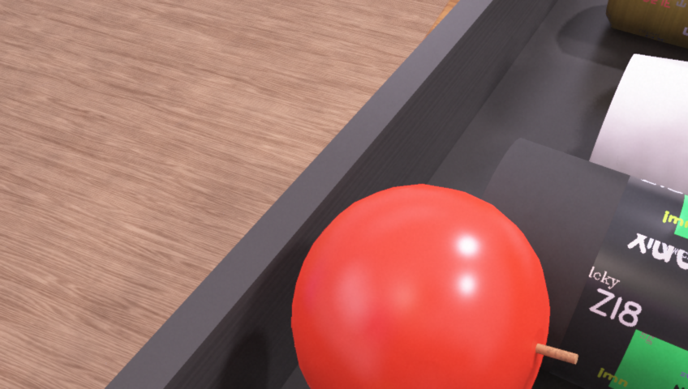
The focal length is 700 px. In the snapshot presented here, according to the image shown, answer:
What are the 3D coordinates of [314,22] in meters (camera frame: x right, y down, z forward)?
(-0.077, -0.445, 1.814)

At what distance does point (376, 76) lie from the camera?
1645mm

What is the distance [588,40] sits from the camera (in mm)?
434

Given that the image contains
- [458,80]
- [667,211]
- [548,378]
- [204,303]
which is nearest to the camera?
[204,303]

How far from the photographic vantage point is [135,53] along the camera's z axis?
67.06 inches

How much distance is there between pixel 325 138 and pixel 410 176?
1181 millimetres

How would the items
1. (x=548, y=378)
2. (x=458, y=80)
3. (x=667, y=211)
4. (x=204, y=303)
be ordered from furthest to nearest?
(x=458, y=80) → (x=548, y=378) → (x=667, y=211) → (x=204, y=303)

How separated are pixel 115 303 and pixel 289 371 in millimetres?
985

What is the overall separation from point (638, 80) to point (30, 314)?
110.6cm

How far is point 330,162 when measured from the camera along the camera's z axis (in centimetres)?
24.3

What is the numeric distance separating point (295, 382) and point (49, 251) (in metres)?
1.110

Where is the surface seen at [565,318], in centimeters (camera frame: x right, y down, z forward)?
(7.0, 3.9, 22.1)

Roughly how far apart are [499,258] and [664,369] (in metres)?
0.078

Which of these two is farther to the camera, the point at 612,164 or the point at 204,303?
the point at 612,164

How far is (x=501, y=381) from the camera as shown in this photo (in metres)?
0.172

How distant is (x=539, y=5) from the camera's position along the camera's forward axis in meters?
0.420

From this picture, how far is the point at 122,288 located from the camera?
3.919ft

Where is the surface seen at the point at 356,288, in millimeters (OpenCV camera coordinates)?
(3, 23, 172)

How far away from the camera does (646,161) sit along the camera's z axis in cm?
27.5

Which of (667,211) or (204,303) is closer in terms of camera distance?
(204,303)

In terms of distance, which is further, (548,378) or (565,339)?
(548,378)

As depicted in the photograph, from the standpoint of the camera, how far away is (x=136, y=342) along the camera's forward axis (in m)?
1.118

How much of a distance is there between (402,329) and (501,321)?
2.5 centimetres
